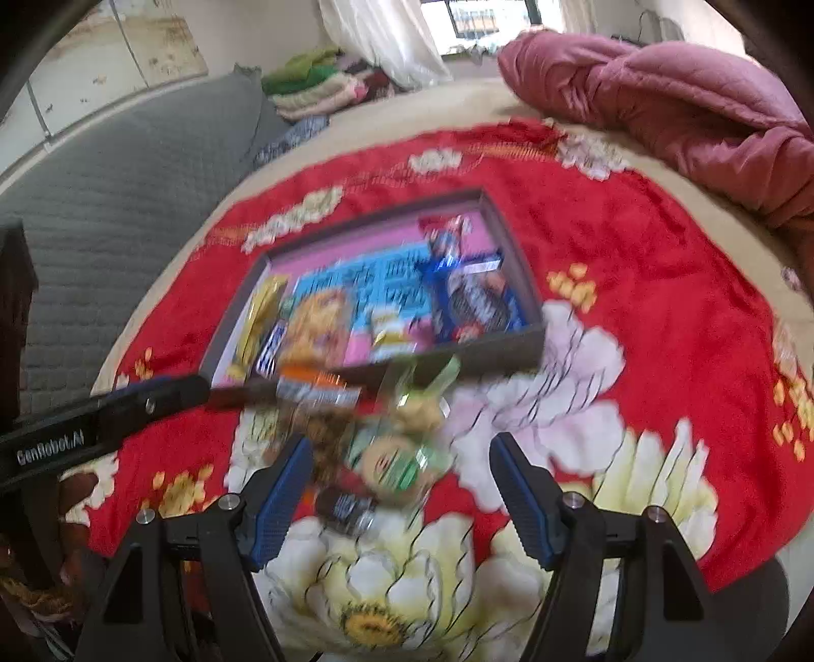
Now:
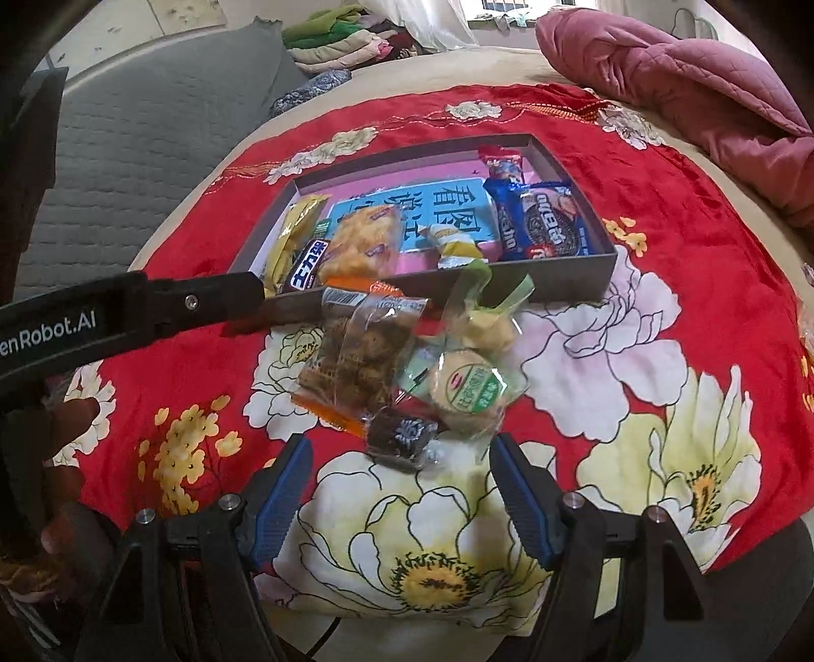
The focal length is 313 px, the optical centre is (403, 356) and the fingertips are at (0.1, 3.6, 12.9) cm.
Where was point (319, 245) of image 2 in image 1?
[281, 328]
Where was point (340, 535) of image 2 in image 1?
[297, 586]
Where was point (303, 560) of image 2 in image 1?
[272, 604]
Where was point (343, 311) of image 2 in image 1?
[290, 404]
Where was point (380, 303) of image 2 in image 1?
[320, 396]
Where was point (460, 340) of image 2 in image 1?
[392, 423]
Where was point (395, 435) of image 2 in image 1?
[333, 510]
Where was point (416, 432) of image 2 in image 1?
[349, 508]
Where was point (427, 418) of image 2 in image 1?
[362, 495]
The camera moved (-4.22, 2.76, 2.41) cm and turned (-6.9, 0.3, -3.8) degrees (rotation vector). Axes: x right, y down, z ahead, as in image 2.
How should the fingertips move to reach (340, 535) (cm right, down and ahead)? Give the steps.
Same point in image 1: (297, 586)
Lens distortion: too large to triangulate
Depth ≈ 13.6 cm
Right of the camera ≈ -3.1 cm
Down from the camera ≈ 9.0 cm
From the fingertips = (right, down, depth) - fingertips = (-3.1, 9.0, 13.6) - (0.1, 3.6, 12.9) = (-3.2, 5.4, 0.7) cm
Between the fingers? no
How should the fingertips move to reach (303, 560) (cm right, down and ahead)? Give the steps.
Same point in image 1: (272, 604)
Lens distortion: too large to triangulate
Depth ≈ 13.5 cm
Right of the camera ≈ -5.3 cm
Down from the camera ≈ 10.9 cm
From the fingertips = (right, down, depth) - fingertips = (-5.3, 10.9, 13.5) - (0.1, 3.6, 12.9) = (-5.4, 7.3, 0.6) cm
Between the fingers? no
